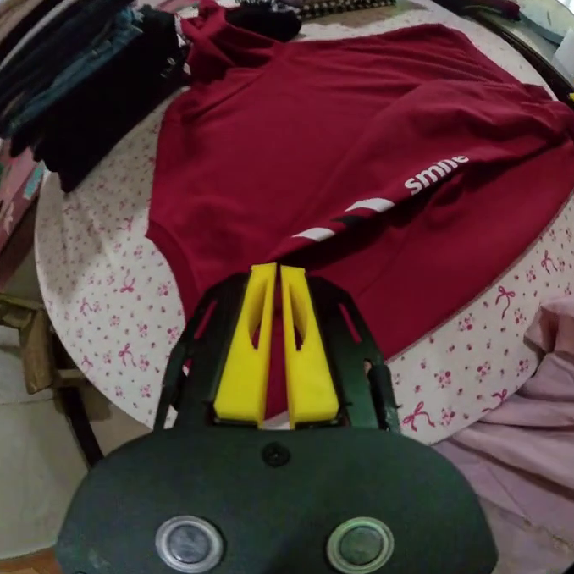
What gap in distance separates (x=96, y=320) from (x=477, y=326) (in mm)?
464

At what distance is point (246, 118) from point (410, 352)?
347 millimetres

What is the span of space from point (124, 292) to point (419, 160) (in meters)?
0.389

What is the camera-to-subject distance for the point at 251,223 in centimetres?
24.5

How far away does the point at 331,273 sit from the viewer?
0.214 m

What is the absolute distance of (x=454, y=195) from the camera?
20.7 centimetres

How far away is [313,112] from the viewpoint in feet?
0.844

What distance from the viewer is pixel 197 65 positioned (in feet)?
0.902

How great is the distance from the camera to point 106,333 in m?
0.263

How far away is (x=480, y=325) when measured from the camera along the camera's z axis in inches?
7.52

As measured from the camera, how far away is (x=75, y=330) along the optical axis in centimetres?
27.6

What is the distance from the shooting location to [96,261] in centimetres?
28.8

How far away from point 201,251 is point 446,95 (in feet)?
1.253

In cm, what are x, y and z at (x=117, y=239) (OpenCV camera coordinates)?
(-24.5, -6.6, 28.7)

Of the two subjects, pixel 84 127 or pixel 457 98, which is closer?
pixel 457 98

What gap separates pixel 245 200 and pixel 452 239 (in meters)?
0.223

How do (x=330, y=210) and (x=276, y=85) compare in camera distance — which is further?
(x=276, y=85)

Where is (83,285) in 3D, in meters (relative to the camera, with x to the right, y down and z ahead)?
(-0.314, 0.004, 0.286)

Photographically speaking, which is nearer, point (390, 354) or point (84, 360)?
point (390, 354)

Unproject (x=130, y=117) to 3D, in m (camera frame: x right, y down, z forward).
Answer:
(-0.288, -0.309, 0.309)

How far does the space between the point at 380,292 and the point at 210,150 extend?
0.274 metres
